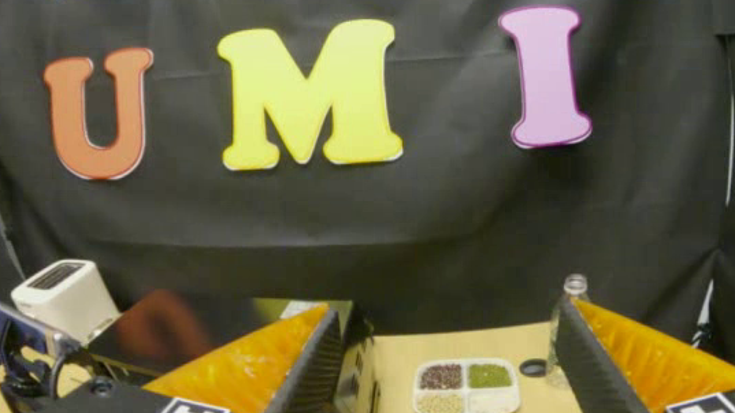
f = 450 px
The divided tray at (466, 387) has a depth from the camera of 625 mm.
Of pixel (511, 394) and pixel (415, 209), the lower depth value goes to pixel (511, 394).
The distance from the camera to pixel (635, 188) is 788 mm.
The Euclidean distance from pixel (236, 197) to the divided tray at (466, 387) measures 571 mm.
The range from the camera to pixel (449, 164) is 804 mm.
Pixel (435, 71) has a depth from the camera of 775 mm.
The distance of pixel (605, 56) from pixel (449, 164) is about 403 mm.
Looking through the camera, pixel (236, 197) is about 844 mm away.
